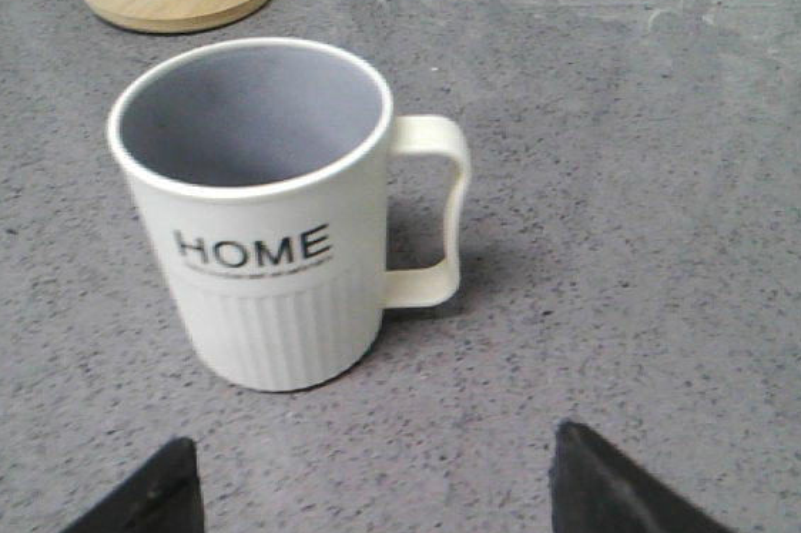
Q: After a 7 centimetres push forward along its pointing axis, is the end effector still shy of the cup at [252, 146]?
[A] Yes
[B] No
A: [A] Yes
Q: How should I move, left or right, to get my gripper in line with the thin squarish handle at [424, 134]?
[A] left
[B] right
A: [B] right
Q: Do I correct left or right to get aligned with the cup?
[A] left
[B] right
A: [A] left
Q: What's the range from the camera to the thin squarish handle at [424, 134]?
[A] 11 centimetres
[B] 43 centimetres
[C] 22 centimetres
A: [C] 22 centimetres
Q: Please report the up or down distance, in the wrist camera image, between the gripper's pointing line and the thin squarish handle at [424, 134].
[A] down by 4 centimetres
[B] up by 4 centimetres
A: [B] up by 4 centimetres
